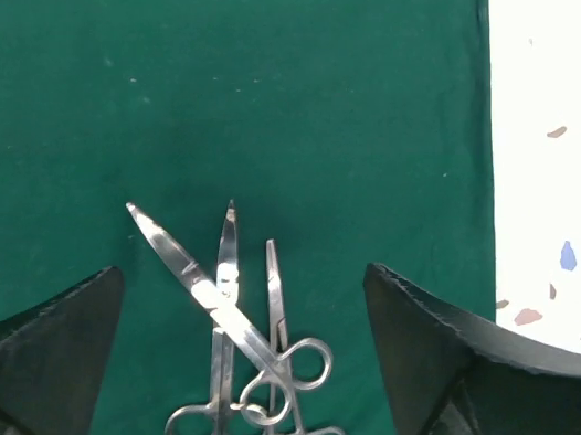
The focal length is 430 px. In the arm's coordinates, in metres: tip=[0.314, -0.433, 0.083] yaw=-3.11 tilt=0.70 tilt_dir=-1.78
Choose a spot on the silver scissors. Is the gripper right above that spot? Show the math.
Silver scissors: pixel (224, 314)
Going straight down, the gripper lands at: (223, 231)
Offset right in the picture ≈ 0.000 m
Offset up in the picture ≈ -0.042 m
Picture right, in the arm's axes = (cos(yaw), sin(yaw)) = (cos(-3.11), sin(-3.11)) = (-1.000, -0.032)
Picture up, in the arm's axes = (-sin(yaw), cos(yaw)) = (0.032, -1.000)
Move = offset right × picture right + offset up × picture up = 0.000 × (-1.000, -0.032) + (-0.042) × (0.032, -1.000) = (-0.001, 0.042) m
Target = tip + move = (0.314, -0.433) + (-0.001, 0.042) = (0.313, -0.391) m
Distance to move = √((-0.001)² + 0.042²) = 0.042 m
Lined up (within 0.02 m)? 0.042 ≥ 0.02, so no
